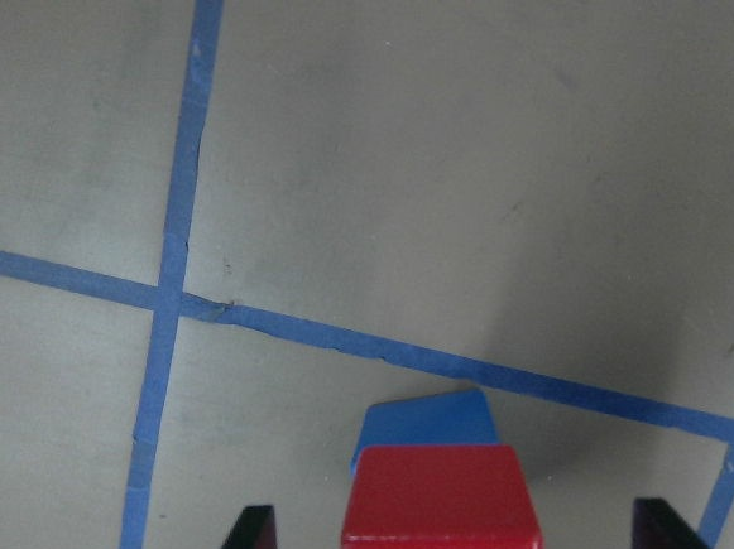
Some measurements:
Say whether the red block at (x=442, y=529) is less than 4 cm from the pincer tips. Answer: Yes.
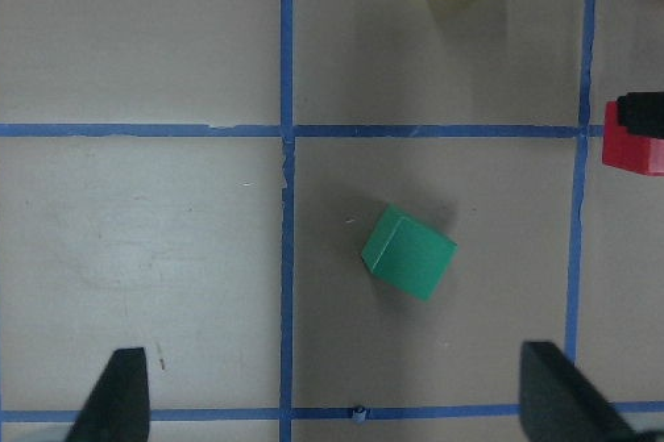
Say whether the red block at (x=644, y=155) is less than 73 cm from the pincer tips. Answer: Yes.
